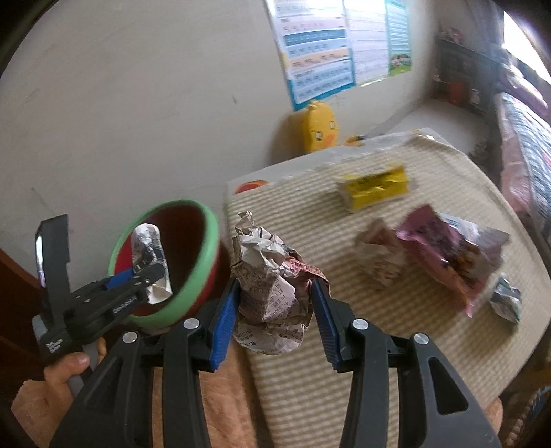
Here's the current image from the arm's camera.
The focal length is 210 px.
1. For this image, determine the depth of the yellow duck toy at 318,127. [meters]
Depth: 0.662 meters.
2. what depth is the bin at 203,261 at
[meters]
I'd say 0.270 meters.
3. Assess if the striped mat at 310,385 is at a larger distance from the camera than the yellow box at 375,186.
No
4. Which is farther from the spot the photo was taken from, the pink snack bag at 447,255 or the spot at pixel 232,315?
That would be the pink snack bag at 447,255.
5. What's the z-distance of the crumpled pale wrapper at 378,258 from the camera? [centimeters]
Roughly 20.5 centimeters from the viewpoint.
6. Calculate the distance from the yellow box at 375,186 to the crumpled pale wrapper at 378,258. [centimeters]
Around 13.3 centimeters, point to point.
